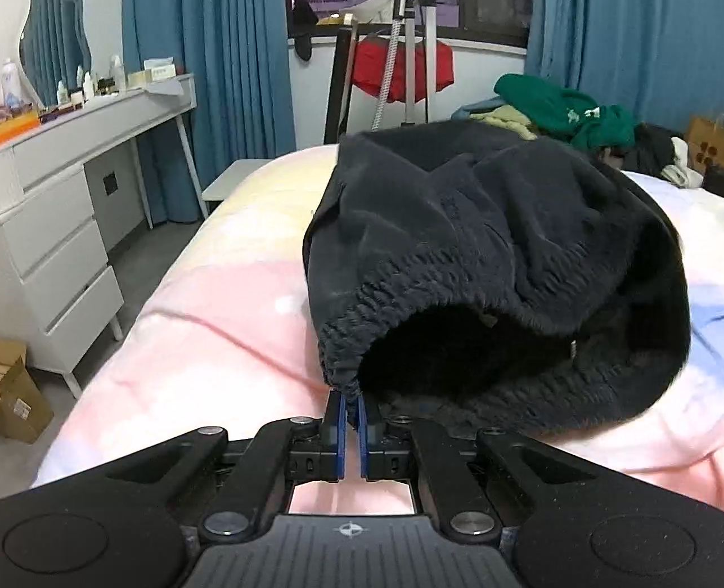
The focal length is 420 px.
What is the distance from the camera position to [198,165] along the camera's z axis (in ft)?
6.349

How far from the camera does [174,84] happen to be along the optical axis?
145.9cm

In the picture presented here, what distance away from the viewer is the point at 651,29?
133.0 centimetres

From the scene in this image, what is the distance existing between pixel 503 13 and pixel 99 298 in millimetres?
2138

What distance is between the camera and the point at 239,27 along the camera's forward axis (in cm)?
158.3

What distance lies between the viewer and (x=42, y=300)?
906 millimetres

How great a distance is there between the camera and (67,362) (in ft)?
3.314

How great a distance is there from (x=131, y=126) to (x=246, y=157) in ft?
2.398

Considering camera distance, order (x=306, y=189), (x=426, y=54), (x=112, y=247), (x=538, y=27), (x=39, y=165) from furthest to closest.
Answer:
(x=112, y=247)
(x=538, y=27)
(x=426, y=54)
(x=39, y=165)
(x=306, y=189)

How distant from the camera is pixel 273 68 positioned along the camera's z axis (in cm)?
170.6

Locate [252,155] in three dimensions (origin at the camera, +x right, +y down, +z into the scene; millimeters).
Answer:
(-529, -681, 1921)

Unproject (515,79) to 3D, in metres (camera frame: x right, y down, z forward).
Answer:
(0.674, -0.936, 1.570)

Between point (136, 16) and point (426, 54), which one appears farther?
point (136, 16)

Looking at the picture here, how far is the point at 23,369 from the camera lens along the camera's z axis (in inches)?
35.97

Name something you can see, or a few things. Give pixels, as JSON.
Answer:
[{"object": "dark garment", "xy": [486, 258]}, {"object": "bed", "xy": [233, 314]}]

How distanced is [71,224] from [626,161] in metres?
1.942

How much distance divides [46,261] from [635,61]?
8.214 feet

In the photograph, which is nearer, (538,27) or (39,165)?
(39,165)
